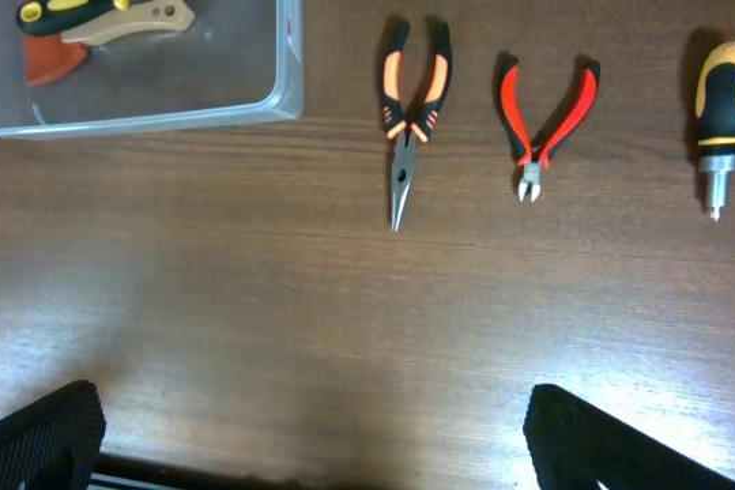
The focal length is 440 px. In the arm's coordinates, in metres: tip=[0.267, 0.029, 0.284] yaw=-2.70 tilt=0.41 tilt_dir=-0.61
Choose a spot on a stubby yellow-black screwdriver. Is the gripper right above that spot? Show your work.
Stubby yellow-black screwdriver: at (723, 97)
Spot straight below the gripper: (385, 259)
Offset right in the image ≈ 0.227 m
Offset up in the image ≈ 0.122 m
Image right, in the arm's axes = (cos(yaw), sin(yaw)) = (cos(-2.70), sin(-2.70)) = (-0.904, -0.427)
Image up, in the arm's axes = (-sin(yaw), cos(yaw)) = (0.427, -0.904)
Move = offset right × image right + offset up × image up = 0.227 × (-0.904, -0.427) + 0.122 × (0.427, -0.904) = (-0.153, -0.207) m
Target = tip + move = (0.267, 0.029) + (-0.153, -0.207) = (0.114, -0.178) m
Distance to move = √((-0.153)² + (-0.207)²) = 0.257 m
Lined up (within 0.02 m)? 0.257 ≥ 0.02, so no
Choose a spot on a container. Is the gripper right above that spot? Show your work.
Container: at (213, 75)
Spot straight below the gripper: (385, 259)
Offset right in the image ≈ -0.159 m
Offset up in the image ≈ 0.164 m
Image right, in the arm's axes = (cos(yaw), sin(yaw)) = (cos(-2.70), sin(-2.70)) = (-0.904, -0.427)
Image up, in the arm's axes = (-sin(yaw), cos(yaw)) = (0.427, -0.904)
Move = offset right × image right + offset up × image up = -0.159 × (-0.904, -0.427) + 0.164 × (0.427, -0.904) = (0.214, -0.080) m
Target = tip + move = (0.267, 0.029) + (0.214, -0.080) = (0.481, -0.051) m
Distance to move = √(0.214² + (-0.080)²) = 0.228 m
Lined up (within 0.02 m)? 0.228 ≥ 0.02, so no
